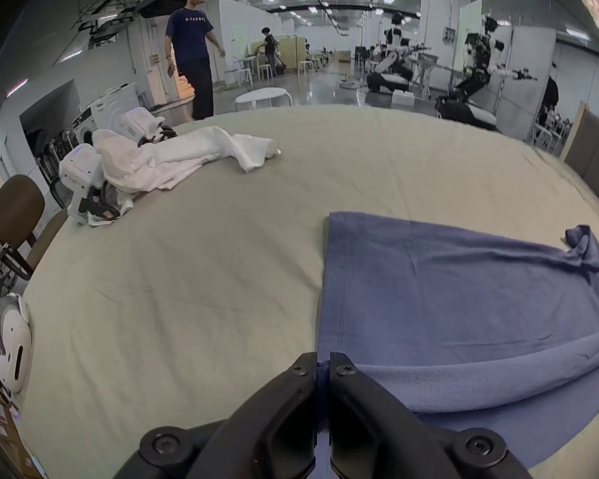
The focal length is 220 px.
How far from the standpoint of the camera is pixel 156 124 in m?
0.527

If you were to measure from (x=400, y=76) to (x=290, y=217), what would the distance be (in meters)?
4.099

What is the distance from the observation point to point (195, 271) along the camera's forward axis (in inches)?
9.32

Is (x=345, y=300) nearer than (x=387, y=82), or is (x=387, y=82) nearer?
(x=345, y=300)

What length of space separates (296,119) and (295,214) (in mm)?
428

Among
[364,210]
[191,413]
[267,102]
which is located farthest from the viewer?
[267,102]

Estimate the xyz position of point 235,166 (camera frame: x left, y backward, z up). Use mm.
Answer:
(124, -401, 141)

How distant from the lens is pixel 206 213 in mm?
310

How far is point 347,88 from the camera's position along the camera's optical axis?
11.025 ft

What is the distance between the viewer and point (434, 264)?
21.1 centimetres

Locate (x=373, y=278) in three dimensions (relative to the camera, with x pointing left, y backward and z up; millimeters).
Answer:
(-73, -207, -38)

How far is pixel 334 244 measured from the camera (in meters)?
0.239

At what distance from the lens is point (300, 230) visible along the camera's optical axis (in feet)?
0.864

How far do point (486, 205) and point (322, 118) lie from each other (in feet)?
1.573

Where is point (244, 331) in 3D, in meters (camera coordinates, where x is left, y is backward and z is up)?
(0.051, -0.183, -0.082)

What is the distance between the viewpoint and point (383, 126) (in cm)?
51.7

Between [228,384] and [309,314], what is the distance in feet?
0.314

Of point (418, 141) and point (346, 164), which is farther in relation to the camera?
point (418, 141)

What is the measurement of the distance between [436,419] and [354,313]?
0.117m

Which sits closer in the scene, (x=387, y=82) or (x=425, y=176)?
(x=425, y=176)

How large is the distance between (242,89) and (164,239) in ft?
17.387

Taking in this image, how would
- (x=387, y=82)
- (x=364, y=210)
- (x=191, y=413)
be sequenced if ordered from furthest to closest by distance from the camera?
(x=387, y=82), (x=364, y=210), (x=191, y=413)

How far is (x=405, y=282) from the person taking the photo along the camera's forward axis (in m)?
0.201
